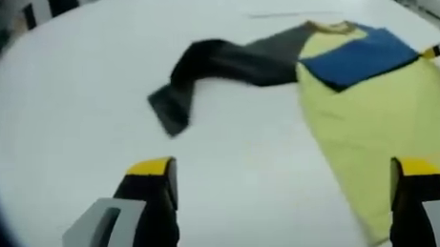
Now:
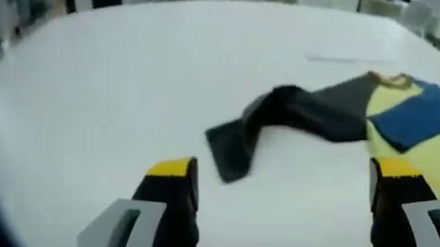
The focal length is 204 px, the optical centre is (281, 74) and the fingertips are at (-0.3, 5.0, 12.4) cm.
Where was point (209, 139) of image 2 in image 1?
[152, 104]
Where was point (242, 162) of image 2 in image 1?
[180, 116]
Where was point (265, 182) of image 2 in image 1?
[203, 133]
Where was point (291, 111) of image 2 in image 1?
[216, 63]
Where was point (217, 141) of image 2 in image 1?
[157, 102]
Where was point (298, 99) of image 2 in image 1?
[223, 52]
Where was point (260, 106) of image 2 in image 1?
[180, 61]
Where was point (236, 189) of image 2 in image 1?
[178, 142]
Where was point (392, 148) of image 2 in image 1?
[328, 87]
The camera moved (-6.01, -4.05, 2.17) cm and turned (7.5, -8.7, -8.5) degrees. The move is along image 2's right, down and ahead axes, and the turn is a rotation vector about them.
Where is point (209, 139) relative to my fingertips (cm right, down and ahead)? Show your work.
In image 1: (152, 104)
Lens distortion: too large to triangulate
Estimated depth ≈ 23.7 cm
Right of the camera ≈ -9.2 cm
Down from the camera ≈ 8.3 cm
Offset = (right, down, depth) - fingertips = (-9.2, 8.3, 23.7) - (-0.3, 5.0, 12.4) = (-8.9, 3.3, 11.3) cm
Between the fingers? no
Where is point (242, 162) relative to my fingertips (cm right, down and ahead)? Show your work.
In image 1: (180, 116)
Lens distortion: too large to triangulate
Estimated depth ≈ 21.9 cm
Right of the camera ≈ -4.6 cm
Down from the camera ≈ 10.3 cm
Offset = (right, down, depth) - fingertips = (-4.6, 10.3, 21.9) - (-0.3, 5.0, 12.4) = (-4.3, 5.3, 9.5) cm
Between the fingers? no
